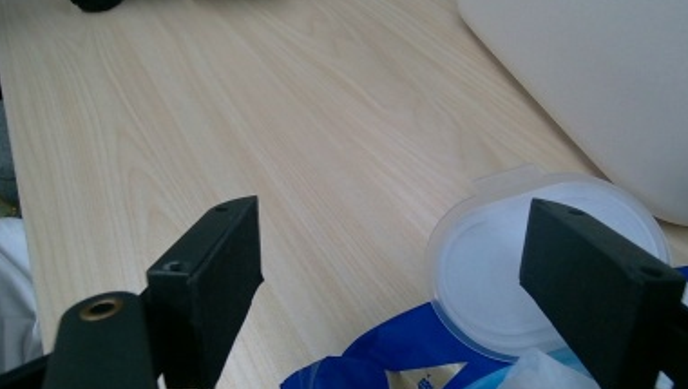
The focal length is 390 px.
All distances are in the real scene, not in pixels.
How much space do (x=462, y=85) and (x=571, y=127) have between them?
79mm

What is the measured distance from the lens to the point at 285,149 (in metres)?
0.255

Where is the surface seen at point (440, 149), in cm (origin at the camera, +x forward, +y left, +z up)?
(24.0, -6.0, 2.8)

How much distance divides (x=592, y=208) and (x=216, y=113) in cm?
23.9

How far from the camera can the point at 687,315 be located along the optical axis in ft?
0.209

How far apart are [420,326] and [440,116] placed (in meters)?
0.155

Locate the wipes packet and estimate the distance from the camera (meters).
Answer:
(368,382), 0.127 meters

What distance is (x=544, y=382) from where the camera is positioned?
0.120 meters

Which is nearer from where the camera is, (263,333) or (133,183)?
(263,333)

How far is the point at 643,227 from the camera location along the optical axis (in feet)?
0.475

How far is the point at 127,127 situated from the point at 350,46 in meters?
0.178

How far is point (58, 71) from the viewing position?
33.7 centimetres

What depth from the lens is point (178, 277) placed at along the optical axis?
6.4cm

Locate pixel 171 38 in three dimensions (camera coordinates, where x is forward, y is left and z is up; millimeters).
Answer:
(349, 153, 138)

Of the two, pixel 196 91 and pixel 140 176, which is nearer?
pixel 140 176

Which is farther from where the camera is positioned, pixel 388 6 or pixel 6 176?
pixel 6 176

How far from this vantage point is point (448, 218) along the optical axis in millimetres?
157

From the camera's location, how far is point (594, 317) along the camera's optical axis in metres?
0.074
